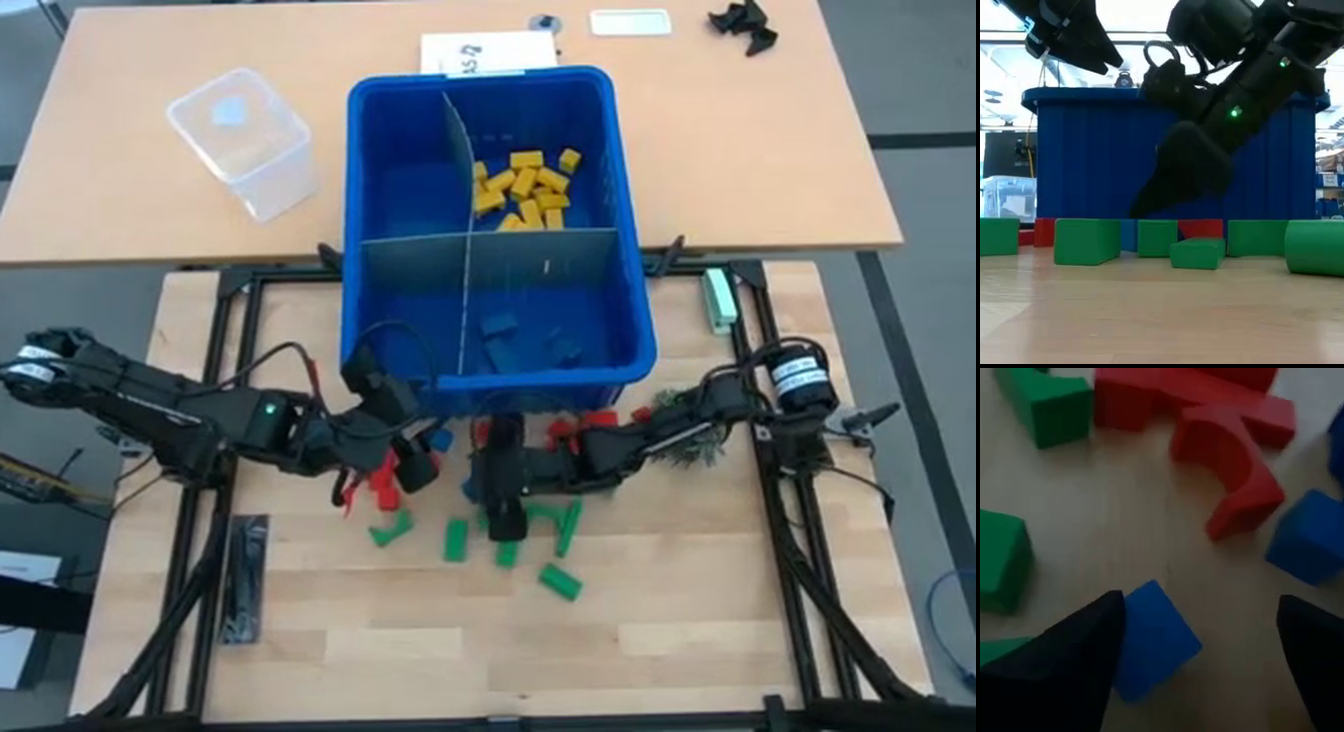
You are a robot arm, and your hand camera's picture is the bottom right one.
how much left or right till im lined up with the blue block at (1156, 640)
Reply in plain English. Answer: Roughly 0.6 in to the left for the blue block at (1156, 640).
State the up/down offset of the blue block at (1156, 640) from the gripper's pointing line in the tool frame. Tell me briefly. Answer: Just 0.4 in down.
camera to the blue block at (1156, 640) distance pls
Tell me briefly. Answer: Estimated at 4.2 in.
